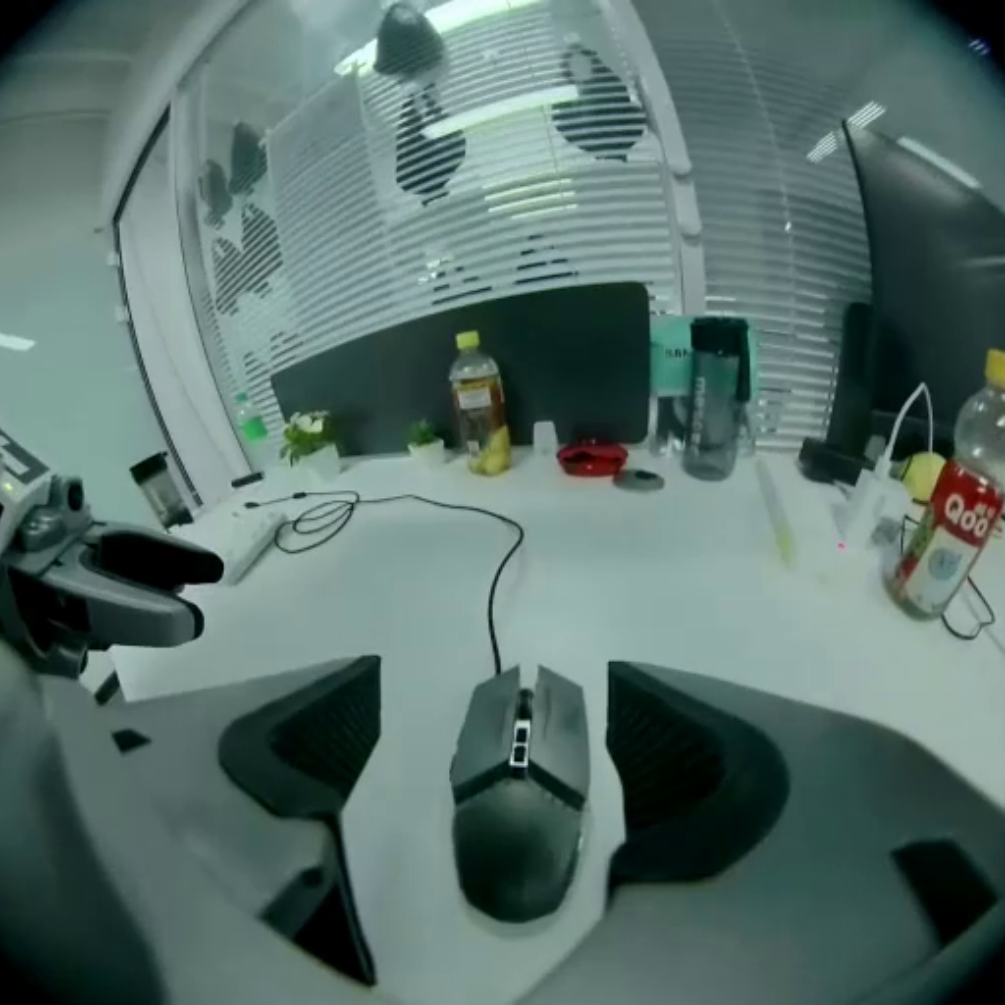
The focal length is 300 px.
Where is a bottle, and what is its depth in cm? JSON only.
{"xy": [477, 377], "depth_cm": 36.5}
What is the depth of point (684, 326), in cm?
32.4
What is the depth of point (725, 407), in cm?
27.9
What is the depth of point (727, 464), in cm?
31.2
